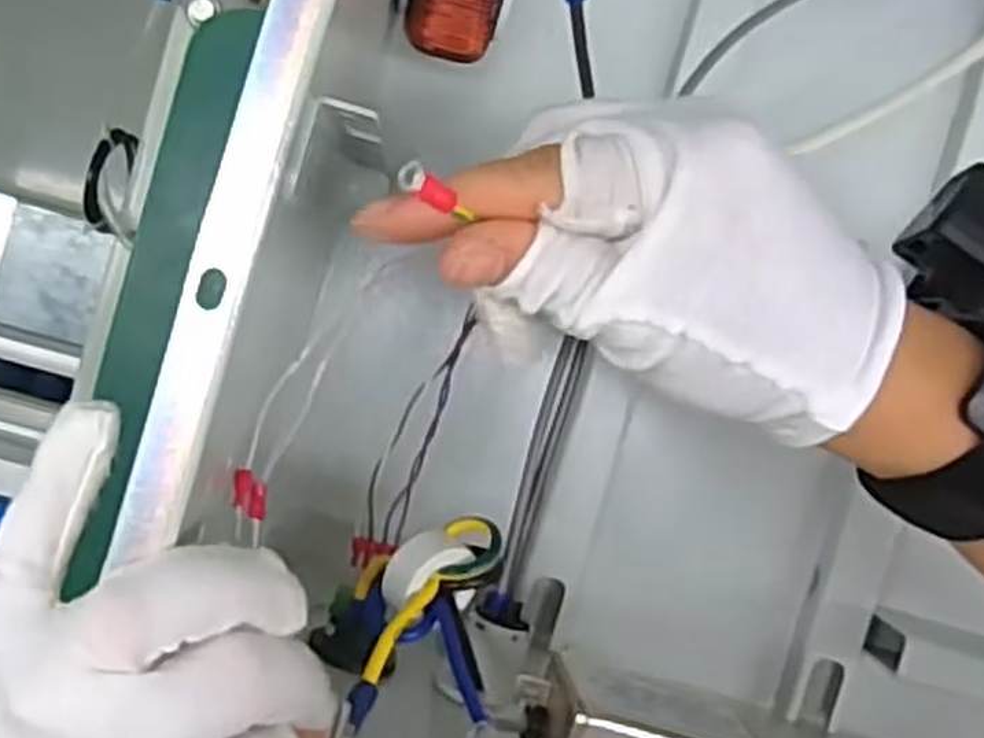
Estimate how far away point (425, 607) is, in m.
0.326
